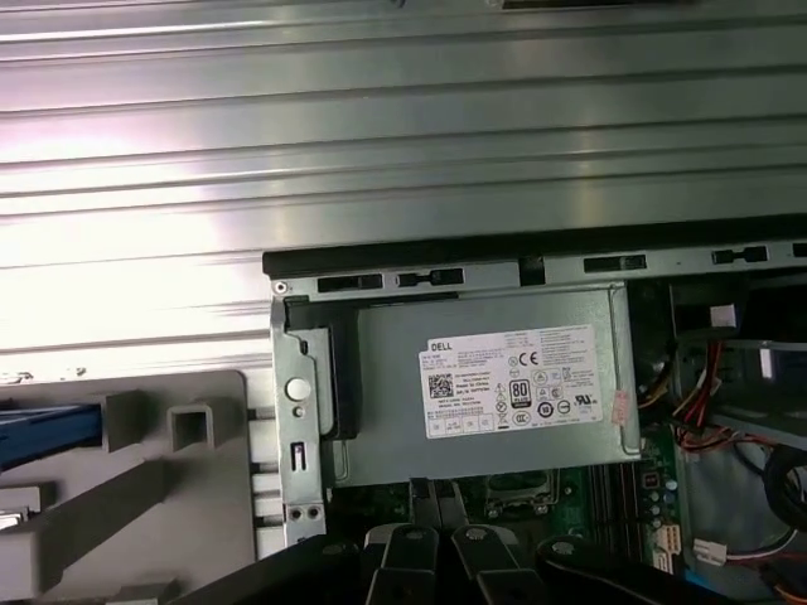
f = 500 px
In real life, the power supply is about 11.9 centimeters long.
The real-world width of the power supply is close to 7.7 centimeters.
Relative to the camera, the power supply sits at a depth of 21.6 centimeters.
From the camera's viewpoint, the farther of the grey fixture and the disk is the grey fixture.
